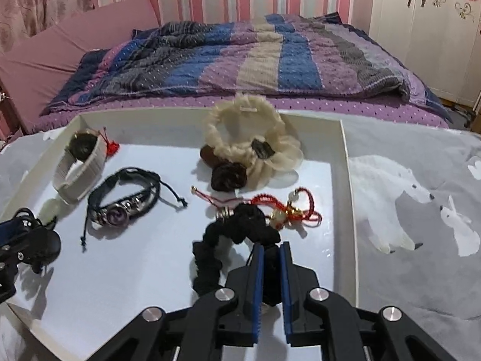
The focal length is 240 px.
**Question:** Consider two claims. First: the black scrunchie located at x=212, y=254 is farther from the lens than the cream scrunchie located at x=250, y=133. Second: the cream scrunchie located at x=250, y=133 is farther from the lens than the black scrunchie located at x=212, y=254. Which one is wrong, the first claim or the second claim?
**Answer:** The first claim.

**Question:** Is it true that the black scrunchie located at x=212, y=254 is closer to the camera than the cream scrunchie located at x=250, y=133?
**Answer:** Yes.

